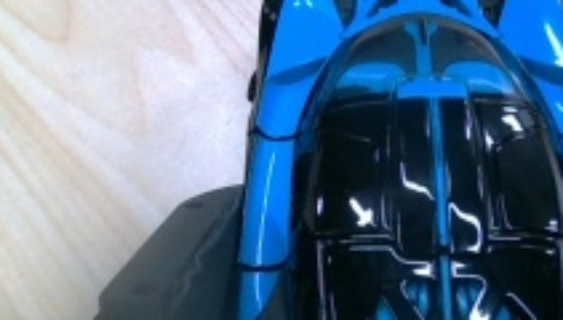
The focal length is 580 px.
Input: What's the depth to the spot at 505,270?
Output: 0.066m.
Input: What's the depth to the spot at 518,116?
Output: 0.077m.
Input: What's the depth to the spot at 436,262?
Output: 0.067m.
Input: What's the depth to the spot at 382,22?
Output: 0.095m.
Input: What's the depth to the spot at 108,25?
Output: 0.168m.
